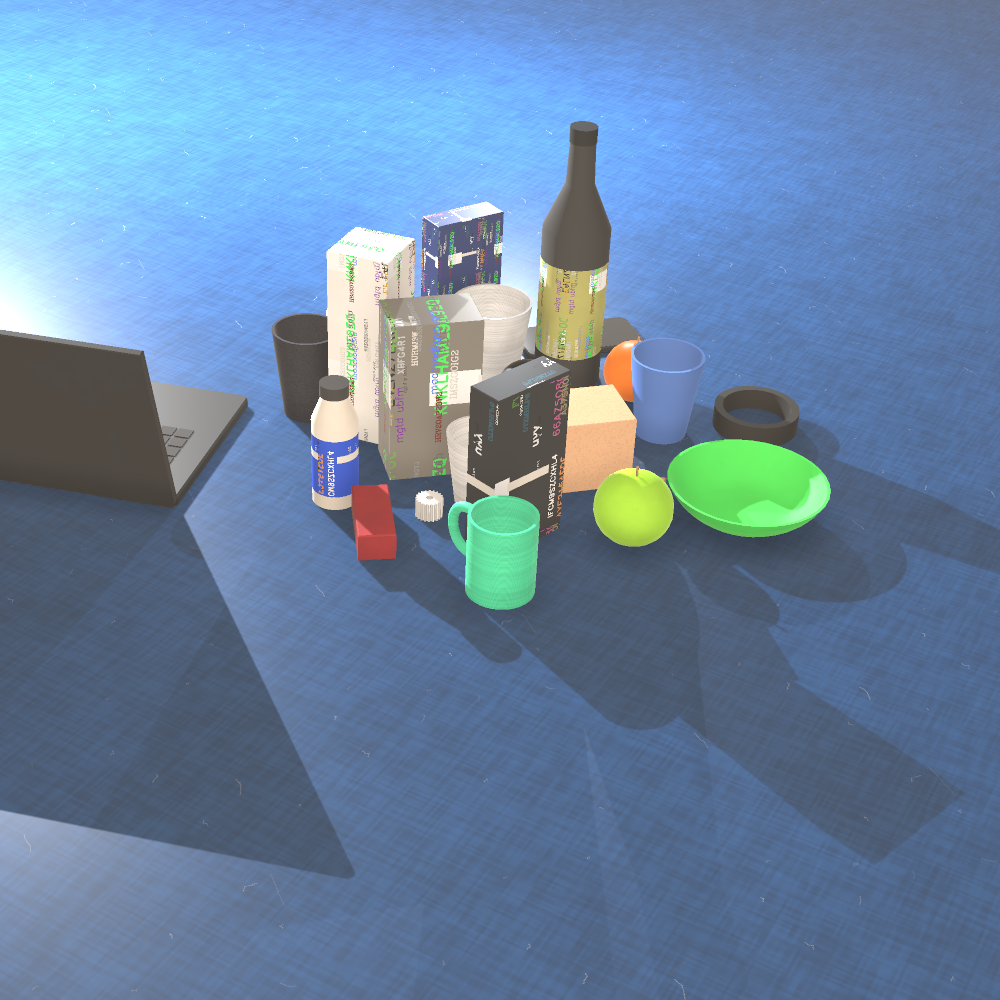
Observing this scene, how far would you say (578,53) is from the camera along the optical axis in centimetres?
293.5

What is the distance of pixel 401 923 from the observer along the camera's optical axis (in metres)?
1.251

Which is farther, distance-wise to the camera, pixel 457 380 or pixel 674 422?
pixel 674 422

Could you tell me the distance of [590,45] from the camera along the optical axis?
9.760 ft

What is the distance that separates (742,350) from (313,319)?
1.735 feet

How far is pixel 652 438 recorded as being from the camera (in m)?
1.841

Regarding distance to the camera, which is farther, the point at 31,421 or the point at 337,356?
the point at 337,356

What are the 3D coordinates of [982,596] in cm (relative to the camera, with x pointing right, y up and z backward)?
(46.3, -9.3, -163.1)

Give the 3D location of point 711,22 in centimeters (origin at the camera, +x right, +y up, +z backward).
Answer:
(38.8, 87.6, -311.6)

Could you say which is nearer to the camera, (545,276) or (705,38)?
(545,276)

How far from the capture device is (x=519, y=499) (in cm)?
158.5

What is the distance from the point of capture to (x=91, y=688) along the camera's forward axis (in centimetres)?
146.0

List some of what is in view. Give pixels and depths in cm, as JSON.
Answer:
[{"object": "box", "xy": [425, 378], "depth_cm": 170.3}, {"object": "mug", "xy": [498, 550], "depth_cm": 154.4}]

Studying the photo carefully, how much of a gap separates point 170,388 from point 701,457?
23.19 inches

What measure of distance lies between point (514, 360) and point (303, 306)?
0.323m

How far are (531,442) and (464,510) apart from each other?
9.1cm

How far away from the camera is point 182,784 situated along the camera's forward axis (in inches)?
53.74

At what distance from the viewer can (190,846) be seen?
130.8cm
